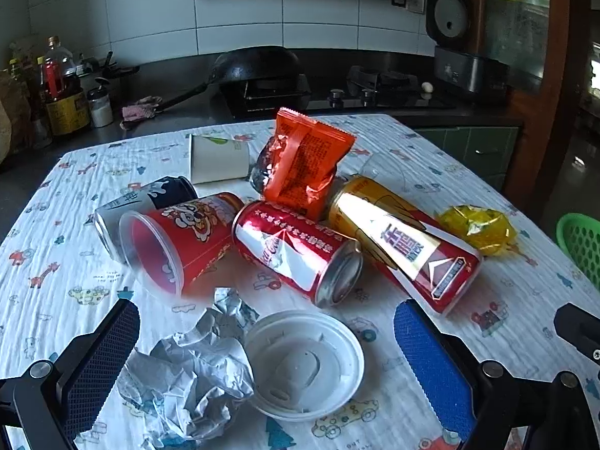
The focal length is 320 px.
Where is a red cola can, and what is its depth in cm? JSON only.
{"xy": [316, 260], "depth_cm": 23.6}
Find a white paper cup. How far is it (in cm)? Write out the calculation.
Pixel: (217, 158)
Endpoints: (218, 180), (220, 138)
Span in the image = √((220 − 218)² + (180 − 138)²) = 42 px
True span ≈ 5.9 cm
Depth = focal length × true span / span in the image = 320 × 5.9 / 42 = 45.0 cm
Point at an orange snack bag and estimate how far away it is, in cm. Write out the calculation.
Pixel: (305, 149)
Endpoints: (268, 150), (333, 177)
Span in the image = √((333 − 268)² + (177 − 150)²) = 70 px
True span ≈ 7.0 cm
Depth = focal length × true span / span in the image = 320 × 7.0 / 70 = 32.0 cm
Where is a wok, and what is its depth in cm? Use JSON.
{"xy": [251, 63], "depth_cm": 85.2}
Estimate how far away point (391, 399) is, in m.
0.190
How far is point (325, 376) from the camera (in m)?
0.208
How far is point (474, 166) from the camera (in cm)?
95.8
